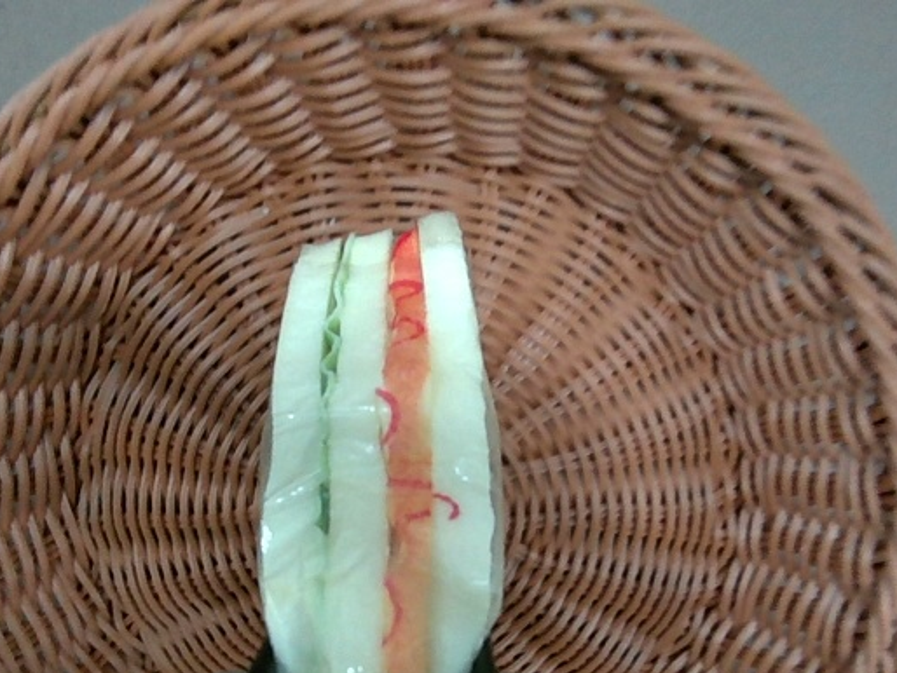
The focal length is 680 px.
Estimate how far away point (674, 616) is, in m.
0.231
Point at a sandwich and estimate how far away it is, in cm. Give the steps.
Location: (383, 523)
Opposite edges: (260, 524), (501, 524)
Apparent size = 501 − 260 = 241 px
Real size ≈ 4.9 cm
Depth = focal length × real size / apparent size = 680 × 4.9 / 241 = 13.8 cm
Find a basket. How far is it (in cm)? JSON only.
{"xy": [711, 351], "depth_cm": 21.5}
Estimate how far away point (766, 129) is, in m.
0.158
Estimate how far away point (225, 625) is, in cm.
23.2
